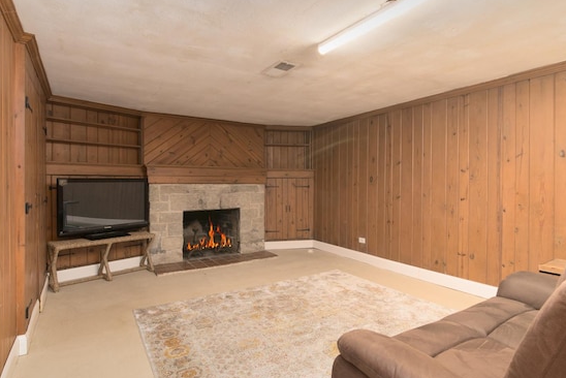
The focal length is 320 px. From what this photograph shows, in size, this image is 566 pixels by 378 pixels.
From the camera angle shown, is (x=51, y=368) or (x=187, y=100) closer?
(x=51, y=368)

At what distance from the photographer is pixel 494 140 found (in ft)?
11.4

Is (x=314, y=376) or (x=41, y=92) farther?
(x=41, y=92)

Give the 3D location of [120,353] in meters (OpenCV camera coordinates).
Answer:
(-1.21, 1.23, 2.40)

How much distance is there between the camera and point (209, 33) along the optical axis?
2399 mm

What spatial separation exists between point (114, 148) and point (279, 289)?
3209mm

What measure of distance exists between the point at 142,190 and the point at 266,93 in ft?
7.62

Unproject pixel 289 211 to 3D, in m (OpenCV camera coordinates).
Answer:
(0.13, 0.43, 6.24)

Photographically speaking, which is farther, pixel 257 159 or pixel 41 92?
pixel 257 159

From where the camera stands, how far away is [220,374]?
2.09 meters

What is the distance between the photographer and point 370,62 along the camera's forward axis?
115 inches

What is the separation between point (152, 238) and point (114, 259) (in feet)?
2.14

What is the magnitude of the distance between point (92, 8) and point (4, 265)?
1.70 meters

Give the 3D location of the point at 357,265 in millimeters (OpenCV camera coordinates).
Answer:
(1132, 1164, 4838)

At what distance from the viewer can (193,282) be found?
13.4 feet

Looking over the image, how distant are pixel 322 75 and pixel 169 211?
309 centimetres

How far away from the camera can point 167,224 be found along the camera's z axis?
4.96 m

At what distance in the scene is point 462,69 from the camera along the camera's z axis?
3.11 m

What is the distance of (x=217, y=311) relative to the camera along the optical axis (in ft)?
10.2

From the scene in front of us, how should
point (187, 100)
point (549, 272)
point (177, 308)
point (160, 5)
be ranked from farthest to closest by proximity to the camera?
point (187, 100) > point (177, 308) > point (549, 272) > point (160, 5)

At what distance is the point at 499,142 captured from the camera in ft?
11.3

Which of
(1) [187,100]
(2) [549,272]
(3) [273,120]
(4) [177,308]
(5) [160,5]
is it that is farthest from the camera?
(3) [273,120]

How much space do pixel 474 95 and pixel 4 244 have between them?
4.47m
